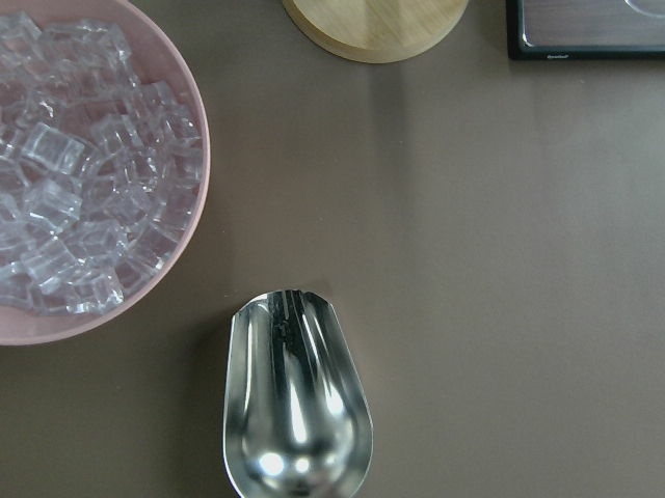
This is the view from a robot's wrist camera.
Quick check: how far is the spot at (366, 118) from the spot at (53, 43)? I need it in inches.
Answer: 8.3in
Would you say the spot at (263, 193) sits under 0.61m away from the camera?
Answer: yes
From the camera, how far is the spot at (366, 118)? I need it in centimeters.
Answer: 36.0cm
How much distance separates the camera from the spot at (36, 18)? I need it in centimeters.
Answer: 29.0cm
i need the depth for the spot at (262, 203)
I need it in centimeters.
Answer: 35.4cm
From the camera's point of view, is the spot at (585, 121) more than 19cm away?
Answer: yes
